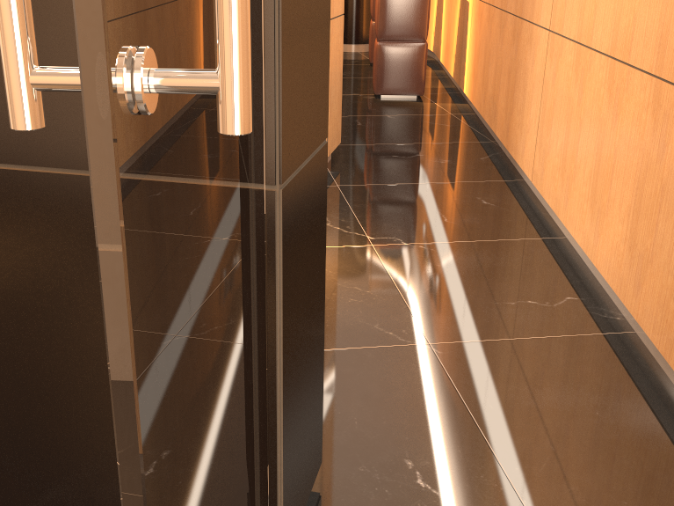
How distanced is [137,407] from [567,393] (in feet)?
7.23

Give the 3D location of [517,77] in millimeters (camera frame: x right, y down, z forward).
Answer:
(1123, -1097, 4903)

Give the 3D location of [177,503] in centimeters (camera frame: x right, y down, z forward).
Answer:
(-15, 23, 71)

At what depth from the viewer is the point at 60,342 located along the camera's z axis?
5.33ft

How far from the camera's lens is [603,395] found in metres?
2.54

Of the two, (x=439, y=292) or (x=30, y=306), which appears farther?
(x=439, y=292)

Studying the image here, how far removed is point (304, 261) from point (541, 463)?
1.02 m

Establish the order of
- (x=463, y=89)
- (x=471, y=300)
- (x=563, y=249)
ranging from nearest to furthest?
(x=471, y=300), (x=563, y=249), (x=463, y=89)

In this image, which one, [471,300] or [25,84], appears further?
[471,300]

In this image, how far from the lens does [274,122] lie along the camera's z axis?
1356 millimetres

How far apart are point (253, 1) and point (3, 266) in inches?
31.9

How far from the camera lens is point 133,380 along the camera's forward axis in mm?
551

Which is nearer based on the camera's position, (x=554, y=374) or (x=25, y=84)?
(x=25, y=84)

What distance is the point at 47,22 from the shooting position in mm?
1375

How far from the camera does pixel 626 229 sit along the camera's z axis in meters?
2.93

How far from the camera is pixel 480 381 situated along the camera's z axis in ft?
8.54

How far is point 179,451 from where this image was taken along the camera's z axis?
71cm

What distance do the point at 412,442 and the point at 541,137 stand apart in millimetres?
2457

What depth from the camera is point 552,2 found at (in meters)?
4.10

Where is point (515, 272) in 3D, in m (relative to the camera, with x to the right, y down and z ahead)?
(0.79, 0.09, 3.48)

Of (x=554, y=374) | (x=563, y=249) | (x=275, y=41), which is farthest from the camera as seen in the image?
(x=563, y=249)

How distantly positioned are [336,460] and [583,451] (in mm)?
715

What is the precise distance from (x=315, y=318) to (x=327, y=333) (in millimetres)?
1096
